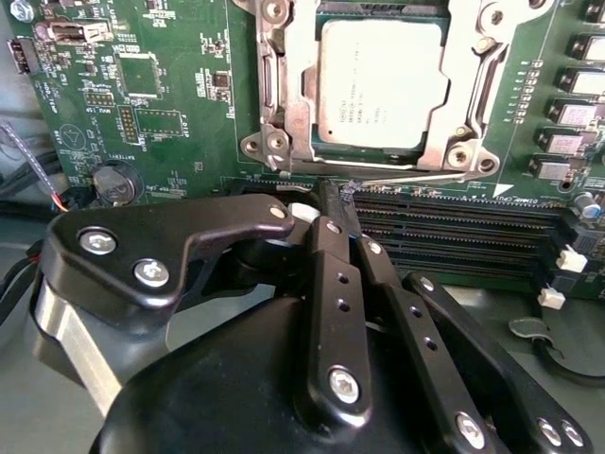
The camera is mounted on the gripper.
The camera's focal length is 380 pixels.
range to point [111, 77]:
15.1 centimeters
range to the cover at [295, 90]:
13.5 centimeters
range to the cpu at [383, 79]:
12.8 centimeters
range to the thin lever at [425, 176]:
14.6 centimeters
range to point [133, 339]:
6.9 centimeters
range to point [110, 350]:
6.5 centimeters
